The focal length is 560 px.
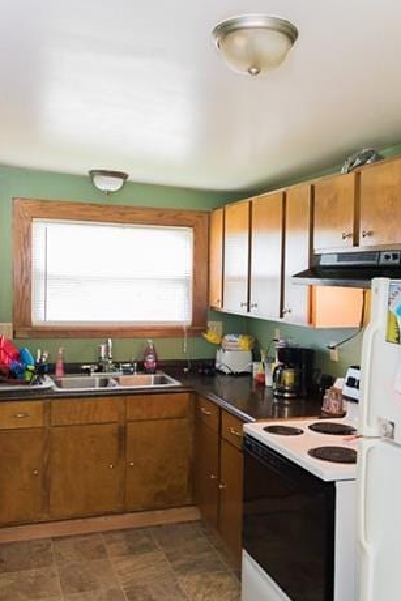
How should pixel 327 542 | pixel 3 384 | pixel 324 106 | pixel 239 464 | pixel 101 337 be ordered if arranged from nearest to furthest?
pixel 327 542
pixel 324 106
pixel 239 464
pixel 3 384
pixel 101 337

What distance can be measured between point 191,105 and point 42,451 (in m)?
2.20

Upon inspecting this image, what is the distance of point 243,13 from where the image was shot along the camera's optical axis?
163 cm

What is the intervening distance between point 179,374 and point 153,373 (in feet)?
0.71

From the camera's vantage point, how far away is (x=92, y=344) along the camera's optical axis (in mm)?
4094

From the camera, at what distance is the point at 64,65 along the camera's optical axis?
2.00 meters

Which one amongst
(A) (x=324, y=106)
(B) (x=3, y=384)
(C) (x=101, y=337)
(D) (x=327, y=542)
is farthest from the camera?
(C) (x=101, y=337)

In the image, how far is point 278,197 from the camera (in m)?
3.31

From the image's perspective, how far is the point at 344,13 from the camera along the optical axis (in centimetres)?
162

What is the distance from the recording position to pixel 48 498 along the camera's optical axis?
3379 mm

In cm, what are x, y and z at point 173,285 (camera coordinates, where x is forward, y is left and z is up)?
(433, 21, 12)

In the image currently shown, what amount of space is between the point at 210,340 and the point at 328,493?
7.89 ft

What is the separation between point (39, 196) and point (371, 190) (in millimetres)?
2366

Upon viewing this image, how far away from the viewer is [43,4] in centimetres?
159

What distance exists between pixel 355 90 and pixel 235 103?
49 cm

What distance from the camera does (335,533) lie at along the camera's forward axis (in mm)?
2018

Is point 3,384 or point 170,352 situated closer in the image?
point 3,384

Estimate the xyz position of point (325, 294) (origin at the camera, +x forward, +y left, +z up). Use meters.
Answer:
(3.02, -0.67, 0.03)

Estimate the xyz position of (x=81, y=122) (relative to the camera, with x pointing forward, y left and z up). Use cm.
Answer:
(266, 57, 85)

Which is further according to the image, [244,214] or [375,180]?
[244,214]

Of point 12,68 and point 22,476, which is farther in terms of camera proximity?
point 22,476

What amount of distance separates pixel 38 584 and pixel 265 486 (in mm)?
1373

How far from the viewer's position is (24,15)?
164 cm
